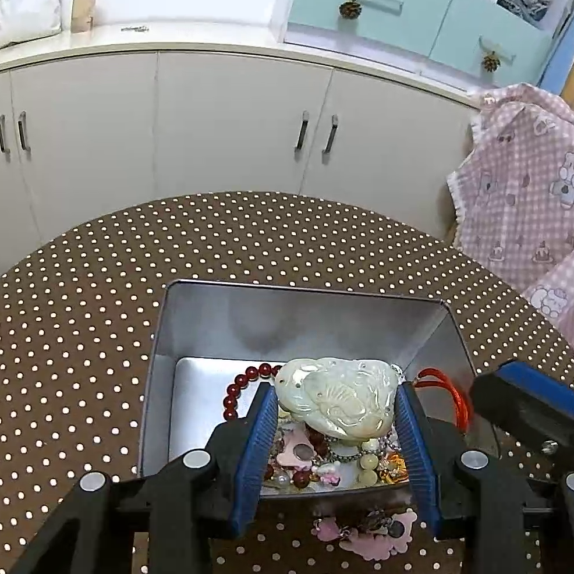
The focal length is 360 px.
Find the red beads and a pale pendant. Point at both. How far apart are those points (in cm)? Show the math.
Red beads: pixel (231, 402), depth ~ 17.9 cm
Pale pendant: pixel (339, 401), depth ~ 11.6 cm
Offset across the image ~ 5.9 cm
Depth offset = 17.9 - 11.6 = 6.3 cm
Distance = sqrt(offset across the image**2 + depth offset**2) = sqrt(5.9**2 + 6.3**2) = 8.6 cm
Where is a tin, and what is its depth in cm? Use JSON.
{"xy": [195, 351], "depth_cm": 18.7}
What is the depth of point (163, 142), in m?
0.676
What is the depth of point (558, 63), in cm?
71.0
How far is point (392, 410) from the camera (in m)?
0.115
